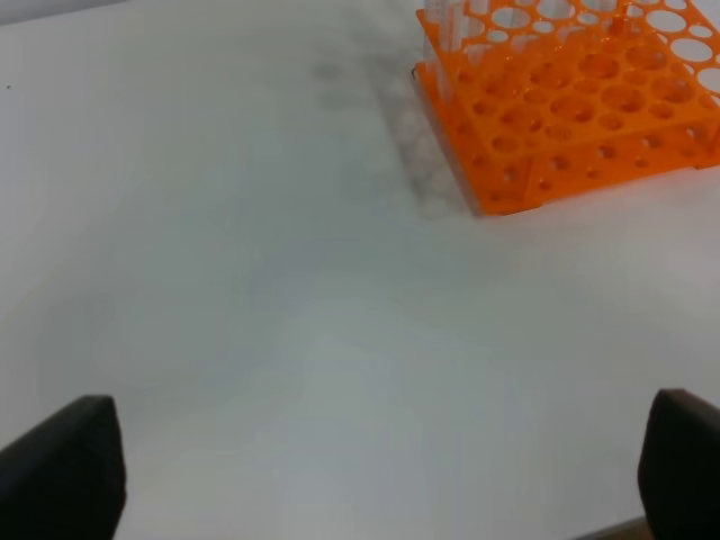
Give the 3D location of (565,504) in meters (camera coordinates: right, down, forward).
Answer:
(0.092, 0.107, 0.321)

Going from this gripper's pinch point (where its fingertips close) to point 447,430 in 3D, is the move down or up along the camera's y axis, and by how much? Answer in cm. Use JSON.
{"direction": "down", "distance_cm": 4.9}

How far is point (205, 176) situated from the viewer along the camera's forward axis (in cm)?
46.5

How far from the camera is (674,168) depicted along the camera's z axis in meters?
0.45

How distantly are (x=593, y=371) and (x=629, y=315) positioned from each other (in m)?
0.04

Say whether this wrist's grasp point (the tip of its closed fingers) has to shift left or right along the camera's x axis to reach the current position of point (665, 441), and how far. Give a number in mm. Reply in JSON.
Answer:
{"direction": "right", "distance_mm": 47}

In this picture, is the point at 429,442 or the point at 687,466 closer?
the point at 687,466

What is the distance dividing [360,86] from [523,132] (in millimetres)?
161

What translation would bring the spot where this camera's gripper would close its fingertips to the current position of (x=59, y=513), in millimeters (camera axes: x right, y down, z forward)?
(-49, 5, -23)

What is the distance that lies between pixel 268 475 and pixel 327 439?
34 millimetres

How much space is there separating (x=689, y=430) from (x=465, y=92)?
35.6 cm

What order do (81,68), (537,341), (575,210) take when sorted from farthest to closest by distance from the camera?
1. (81,68)
2. (575,210)
3. (537,341)

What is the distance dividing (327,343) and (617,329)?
16.1 centimetres

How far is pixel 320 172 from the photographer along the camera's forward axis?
46.4 centimetres

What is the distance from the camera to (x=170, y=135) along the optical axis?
491mm

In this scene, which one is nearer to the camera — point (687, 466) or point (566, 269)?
point (687, 466)

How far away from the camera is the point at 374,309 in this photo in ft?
1.29

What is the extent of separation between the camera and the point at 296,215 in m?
0.44

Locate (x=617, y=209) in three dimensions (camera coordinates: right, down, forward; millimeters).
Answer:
(158, -41, 436)

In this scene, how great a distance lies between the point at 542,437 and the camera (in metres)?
0.34

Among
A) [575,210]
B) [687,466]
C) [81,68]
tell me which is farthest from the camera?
[81,68]

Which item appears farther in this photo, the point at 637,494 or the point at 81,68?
the point at 81,68

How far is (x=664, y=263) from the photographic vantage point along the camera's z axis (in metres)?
0.41

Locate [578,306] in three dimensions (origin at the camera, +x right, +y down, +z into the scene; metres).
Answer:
(0.121, 0.018, 0.391)

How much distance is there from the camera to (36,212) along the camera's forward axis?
1.467 feet

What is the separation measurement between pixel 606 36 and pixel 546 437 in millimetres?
287

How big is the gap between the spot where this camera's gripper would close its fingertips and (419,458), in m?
0.22
